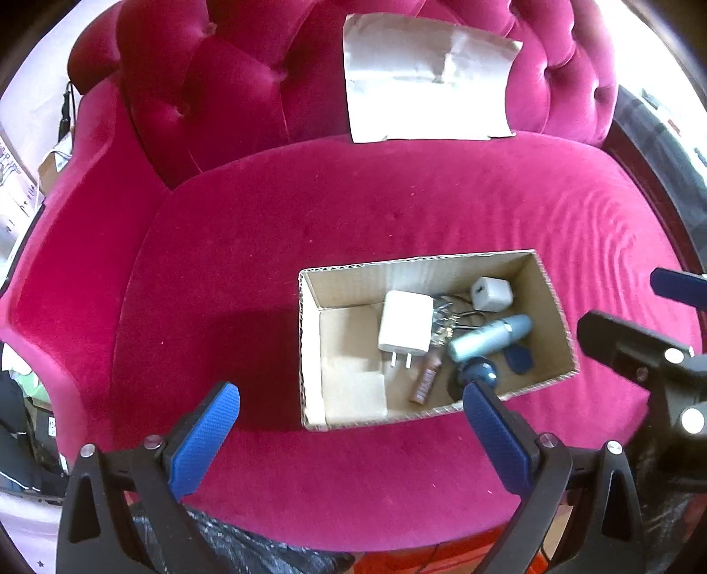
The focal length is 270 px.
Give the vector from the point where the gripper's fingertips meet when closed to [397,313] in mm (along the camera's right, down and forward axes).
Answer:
(41, -27, 96)

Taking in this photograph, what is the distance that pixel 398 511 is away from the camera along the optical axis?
186 millimetres

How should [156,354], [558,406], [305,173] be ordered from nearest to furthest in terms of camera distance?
[558,406] → [156,354] → [305,173]

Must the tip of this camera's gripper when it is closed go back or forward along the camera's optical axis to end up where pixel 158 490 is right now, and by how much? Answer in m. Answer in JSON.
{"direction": "back", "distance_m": 0.084}

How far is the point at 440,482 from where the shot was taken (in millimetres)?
192

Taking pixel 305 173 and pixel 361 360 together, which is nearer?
pixel 361 360

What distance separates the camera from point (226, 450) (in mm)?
215

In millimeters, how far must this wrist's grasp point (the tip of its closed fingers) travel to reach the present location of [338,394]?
106

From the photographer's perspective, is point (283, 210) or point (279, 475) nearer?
point (279, 475)

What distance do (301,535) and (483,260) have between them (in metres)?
0.291

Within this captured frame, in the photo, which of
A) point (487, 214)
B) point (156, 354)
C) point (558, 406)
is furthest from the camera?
point (487, 214)

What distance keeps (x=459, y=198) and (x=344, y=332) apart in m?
0.223

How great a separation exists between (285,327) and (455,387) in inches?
6.43

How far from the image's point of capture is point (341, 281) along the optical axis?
222 mm

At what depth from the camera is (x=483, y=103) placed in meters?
0.350

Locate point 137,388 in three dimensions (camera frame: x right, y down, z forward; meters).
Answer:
(-0.250, 0.100, 0.245)

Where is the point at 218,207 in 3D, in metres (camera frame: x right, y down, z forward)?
(-0.187, -0.140, 0.349)

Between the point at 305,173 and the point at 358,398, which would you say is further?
the point at 305,173

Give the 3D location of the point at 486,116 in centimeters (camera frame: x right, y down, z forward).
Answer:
(24.9, -33.8, 36.3)

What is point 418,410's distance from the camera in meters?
0.214

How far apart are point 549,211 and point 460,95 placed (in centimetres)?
25.3

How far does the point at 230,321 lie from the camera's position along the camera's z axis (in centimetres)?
26.9

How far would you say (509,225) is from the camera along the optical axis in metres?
0.288

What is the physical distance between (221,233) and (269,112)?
0.766 feet

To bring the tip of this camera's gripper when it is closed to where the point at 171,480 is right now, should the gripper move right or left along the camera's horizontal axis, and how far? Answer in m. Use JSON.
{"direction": "left", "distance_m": 0.052}

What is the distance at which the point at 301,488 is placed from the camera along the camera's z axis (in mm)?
200

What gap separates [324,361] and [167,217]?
0.358 m
